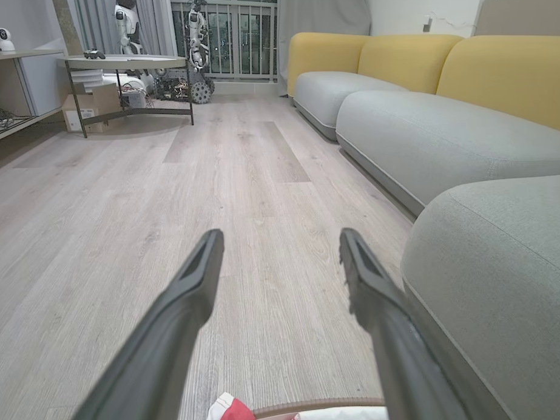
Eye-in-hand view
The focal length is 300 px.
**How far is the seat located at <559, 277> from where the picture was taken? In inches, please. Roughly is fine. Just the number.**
14

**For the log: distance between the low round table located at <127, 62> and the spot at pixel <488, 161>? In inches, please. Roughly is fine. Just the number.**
76

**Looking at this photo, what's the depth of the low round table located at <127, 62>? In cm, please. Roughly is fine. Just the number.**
175

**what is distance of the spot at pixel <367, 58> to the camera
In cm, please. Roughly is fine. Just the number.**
250

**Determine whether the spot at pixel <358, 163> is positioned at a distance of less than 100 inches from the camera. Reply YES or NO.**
YES

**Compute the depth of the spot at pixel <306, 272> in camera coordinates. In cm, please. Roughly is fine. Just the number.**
85

